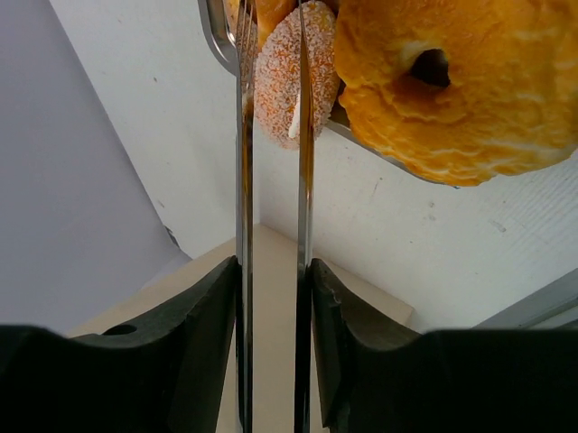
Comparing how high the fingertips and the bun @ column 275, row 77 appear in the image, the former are lower.
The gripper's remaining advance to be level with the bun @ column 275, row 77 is 14.1 centimetres.
